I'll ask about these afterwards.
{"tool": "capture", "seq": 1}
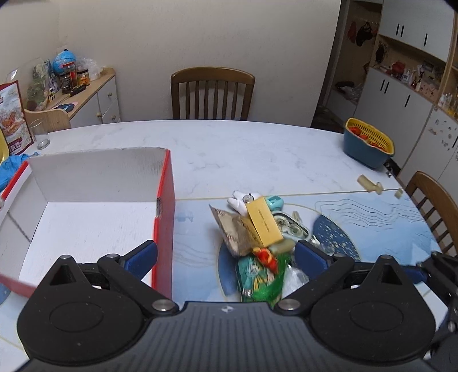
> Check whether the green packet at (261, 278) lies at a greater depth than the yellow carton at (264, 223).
no
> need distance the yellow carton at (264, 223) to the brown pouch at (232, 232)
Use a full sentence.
The vector from the yellow carton at (264, 223) to the brown pouch at (232, 232) has a length of 0.050m.
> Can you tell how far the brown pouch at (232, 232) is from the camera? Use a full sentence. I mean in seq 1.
Looking through the camera, the brown pouch at (232, 232) is about 0.266m away.
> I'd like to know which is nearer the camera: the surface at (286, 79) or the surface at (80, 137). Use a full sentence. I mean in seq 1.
From the camera's viewpoint, the closer of the surface at (286, 79) and the surface at (80, 137) is the surface at (80, 137).
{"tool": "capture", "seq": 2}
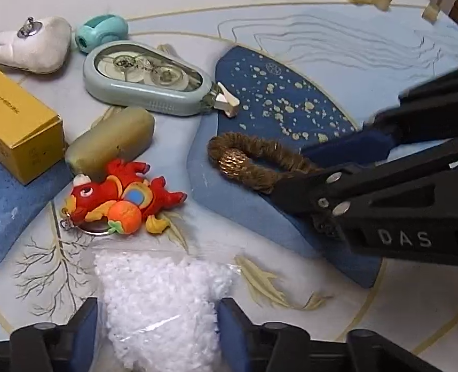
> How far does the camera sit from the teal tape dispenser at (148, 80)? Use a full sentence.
From the lens, the teal tape dispenser at (148, 80) is about 0.231m away.
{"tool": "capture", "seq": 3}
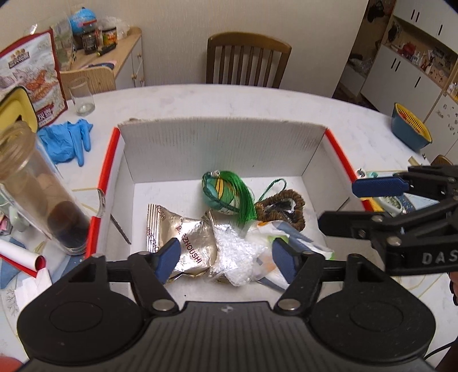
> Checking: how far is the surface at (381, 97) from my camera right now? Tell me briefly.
The surface at (381, 97) sits 1.864m from the camera.
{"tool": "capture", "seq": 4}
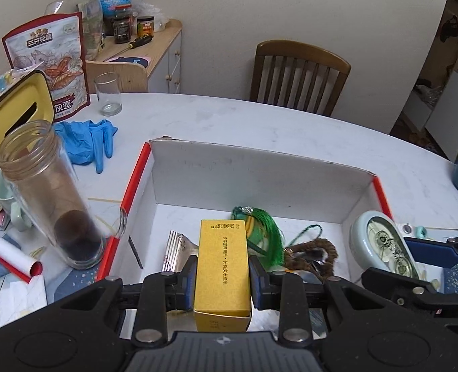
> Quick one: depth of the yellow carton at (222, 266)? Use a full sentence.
Judging by eye, the yellow carton at (222, 266) is 0.135m from the camera.
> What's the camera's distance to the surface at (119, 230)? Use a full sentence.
Along the camera's viewing axis, the surface at (119, 230) is 0.195m out.
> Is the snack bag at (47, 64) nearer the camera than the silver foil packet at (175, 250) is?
no
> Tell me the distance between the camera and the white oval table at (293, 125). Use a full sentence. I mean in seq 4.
Judging by eye, the white oval table at (293, 125) is 0.517m from the camera.
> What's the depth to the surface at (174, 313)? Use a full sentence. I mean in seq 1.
Judging by eye, the surface at (174, 313) is 0.055m from the camera.
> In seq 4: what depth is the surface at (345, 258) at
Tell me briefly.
The depth of the surface at (345, 258) is 0.316m.
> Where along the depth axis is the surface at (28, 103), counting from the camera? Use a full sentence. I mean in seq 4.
The camera sees the surface at (28, 103) at a depth of 0.320m.
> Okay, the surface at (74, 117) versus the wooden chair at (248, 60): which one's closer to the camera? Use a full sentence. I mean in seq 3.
Comparing the surface at (74, 117) with the wooden chair at (248, 60), the nearer to the camera is the surface at (74, 117).
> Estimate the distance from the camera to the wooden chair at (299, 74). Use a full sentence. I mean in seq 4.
The camera sees the wooden chair at (299, 74) at a depth of 1.087m.
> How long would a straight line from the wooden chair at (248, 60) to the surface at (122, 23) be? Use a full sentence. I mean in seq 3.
Taking depth into account, the wooden chair at (248, 60) and the surface at (122, 23) are 0.688m apart.
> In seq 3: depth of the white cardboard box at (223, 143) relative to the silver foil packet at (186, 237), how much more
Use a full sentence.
Measured from the camera, the white cardboard box at (223, 143) sits behind the silver foil packet at (186, 237) by 0.054m.
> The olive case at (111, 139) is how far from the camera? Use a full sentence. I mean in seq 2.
Measured from the camera, the olive case at (111, 139) is 0.190m away.
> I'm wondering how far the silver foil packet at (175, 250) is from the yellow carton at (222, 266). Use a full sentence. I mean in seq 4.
Measured point to point, the yellow carton at (222, 266) and the silver foil packet at (175, 250) are 0.128m apart.
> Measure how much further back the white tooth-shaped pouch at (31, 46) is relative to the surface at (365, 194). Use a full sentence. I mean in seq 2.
Subtracting the depth of the surface at (365, 194) from that of the white tooth-shaped pouch at (31, 46) gives 0.078m.
